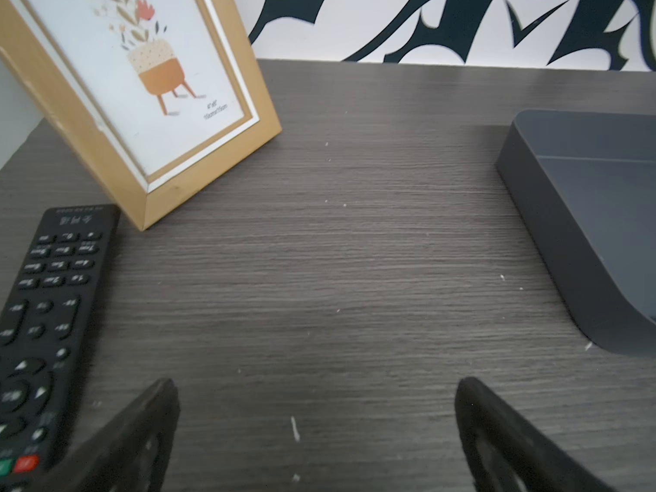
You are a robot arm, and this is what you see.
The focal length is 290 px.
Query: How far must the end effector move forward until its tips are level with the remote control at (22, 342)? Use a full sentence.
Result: The gripper's remaining advance to be level with the remote control at (22, 342) is 46 millimetres.
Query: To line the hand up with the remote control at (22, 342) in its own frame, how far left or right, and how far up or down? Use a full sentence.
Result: In the tool frame, pointing the fingers straight at the remote control at (22, 342) calls for a shift of 148 millimetres left and 26 millimetres down.
